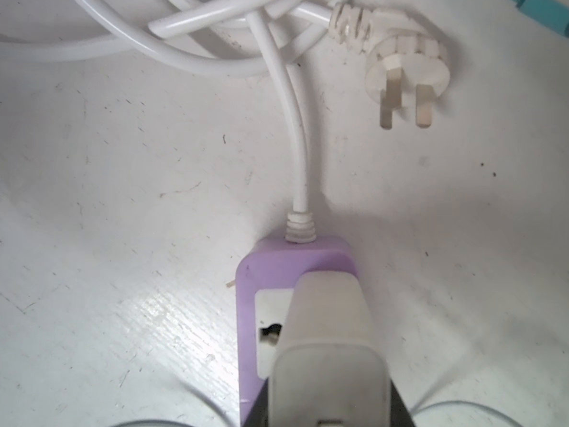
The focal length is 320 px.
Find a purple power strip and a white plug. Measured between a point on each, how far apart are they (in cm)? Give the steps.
Purple power strip: pixel (279, 261), depth ≈ 11.2 cm
White plug: pixel (407, 75), depth ≈ 12.7 cm
Difference across the image ≈ 8.2 cm
Depth difference = 12.7 - 11.2 = 1.5 cm
Straight-line distance = sqrt(difference across the image^2 + depth difference^2) = sqrt(8.2^2 + 1.5^2) = 8.3 cm
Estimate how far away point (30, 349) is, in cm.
14.4
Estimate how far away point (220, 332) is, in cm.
14.6
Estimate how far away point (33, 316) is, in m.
0.143
